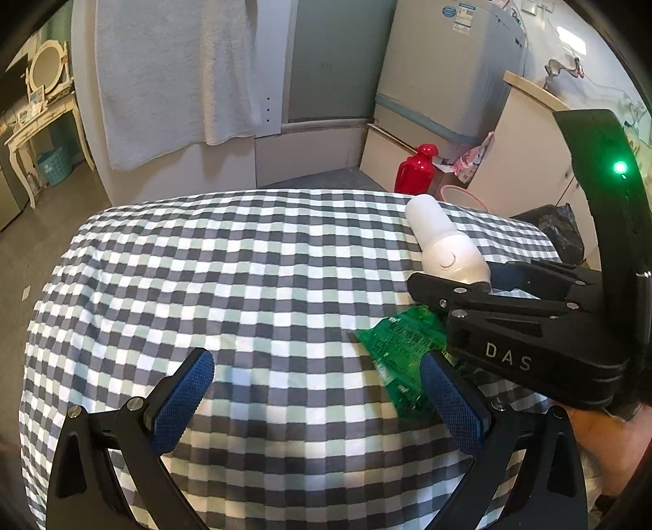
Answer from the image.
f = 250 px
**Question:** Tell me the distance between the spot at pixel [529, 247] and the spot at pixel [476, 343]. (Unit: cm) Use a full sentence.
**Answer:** The 3D distance between the spot at pixel [529, 247] and the spot at pixel [476, 343] comes to 24.7 cm.

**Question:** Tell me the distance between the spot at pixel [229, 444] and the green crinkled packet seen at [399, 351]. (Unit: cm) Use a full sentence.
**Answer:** The 3D distance between the spot at pixel [229, 444] and the green crinkled packet seen at [399, 351] comes to 10.3 cm.

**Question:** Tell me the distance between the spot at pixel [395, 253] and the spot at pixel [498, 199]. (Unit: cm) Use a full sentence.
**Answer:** The 3D distance between the spot at pixel [395, 253] and the spot at pixel [498, 199] comes to 92.1 cm.

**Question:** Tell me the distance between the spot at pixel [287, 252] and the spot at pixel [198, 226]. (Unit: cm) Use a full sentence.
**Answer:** The 3D distance between the spot at pixel [287, 252] and the spot at pixel [198, 226] comes to 7.7 cm.

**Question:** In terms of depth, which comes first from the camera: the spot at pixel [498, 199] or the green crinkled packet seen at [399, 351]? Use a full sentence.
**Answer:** Of the green crinkled packet seen at [399, 351] and the spot at pixel [498, 199], the one nearer the lens is the green crinkled packet seen at [399, 351].

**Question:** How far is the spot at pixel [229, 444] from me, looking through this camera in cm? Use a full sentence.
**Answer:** The camera sees the spot at pixel [229, 444] at a depth of 10.2 cm.

